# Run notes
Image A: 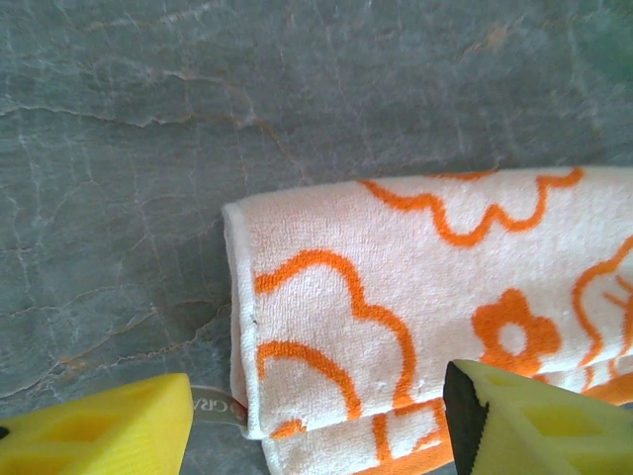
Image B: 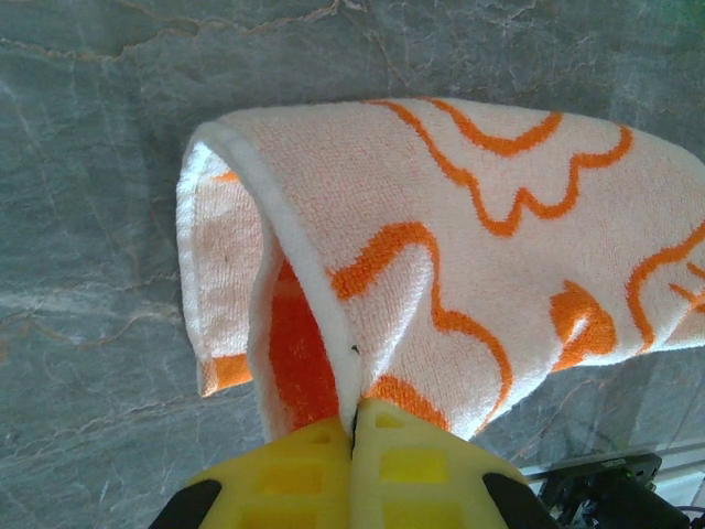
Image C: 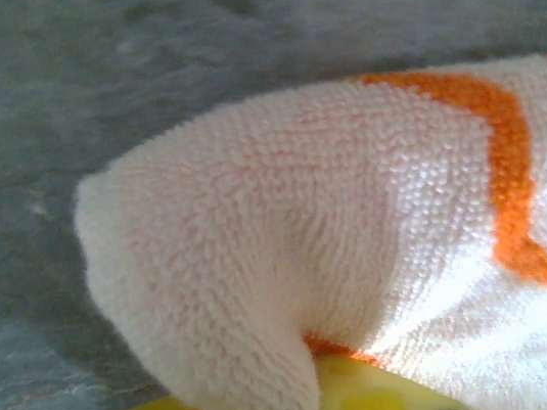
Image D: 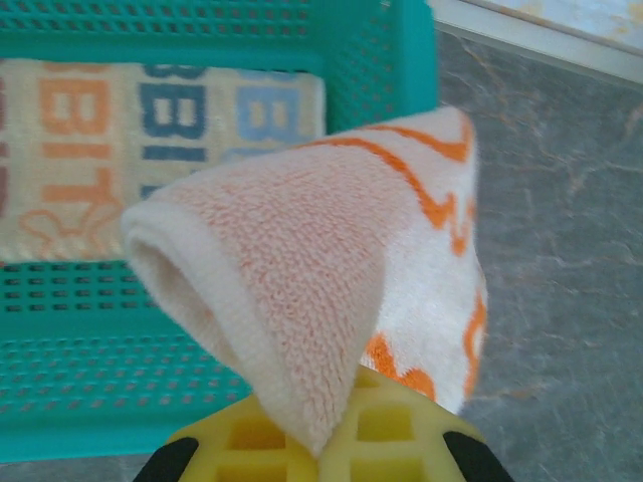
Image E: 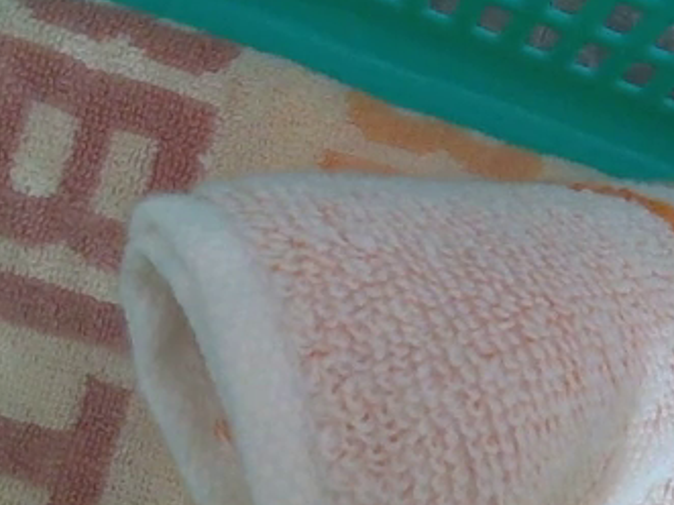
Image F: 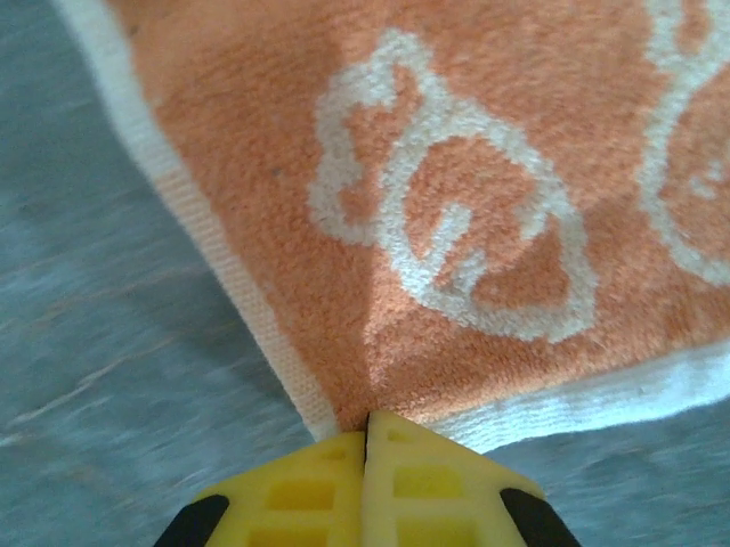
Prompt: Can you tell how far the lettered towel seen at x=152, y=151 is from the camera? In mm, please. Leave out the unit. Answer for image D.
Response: 252

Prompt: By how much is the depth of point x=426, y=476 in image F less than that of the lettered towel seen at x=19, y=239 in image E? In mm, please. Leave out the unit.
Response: 83

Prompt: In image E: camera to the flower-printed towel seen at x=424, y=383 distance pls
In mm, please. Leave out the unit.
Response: 74

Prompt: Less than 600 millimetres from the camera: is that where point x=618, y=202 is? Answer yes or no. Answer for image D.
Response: Yes

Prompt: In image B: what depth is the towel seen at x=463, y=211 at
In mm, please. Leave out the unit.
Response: 149

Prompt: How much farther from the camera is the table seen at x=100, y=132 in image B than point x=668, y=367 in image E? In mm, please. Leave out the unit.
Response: 36

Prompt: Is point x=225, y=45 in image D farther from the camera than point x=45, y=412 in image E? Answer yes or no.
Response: Yes

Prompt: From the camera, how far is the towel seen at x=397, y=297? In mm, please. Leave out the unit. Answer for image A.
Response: 171

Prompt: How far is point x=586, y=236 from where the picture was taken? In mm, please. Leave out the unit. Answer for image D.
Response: 302

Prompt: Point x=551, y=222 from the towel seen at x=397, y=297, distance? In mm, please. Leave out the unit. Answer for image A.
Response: 98

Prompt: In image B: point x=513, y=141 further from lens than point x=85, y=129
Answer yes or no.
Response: Yes

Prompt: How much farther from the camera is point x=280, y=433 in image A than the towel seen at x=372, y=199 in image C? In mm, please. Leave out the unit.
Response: 78

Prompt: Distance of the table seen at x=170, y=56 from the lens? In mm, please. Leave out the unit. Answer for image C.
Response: 61

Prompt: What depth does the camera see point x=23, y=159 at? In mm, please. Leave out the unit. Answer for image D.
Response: 246

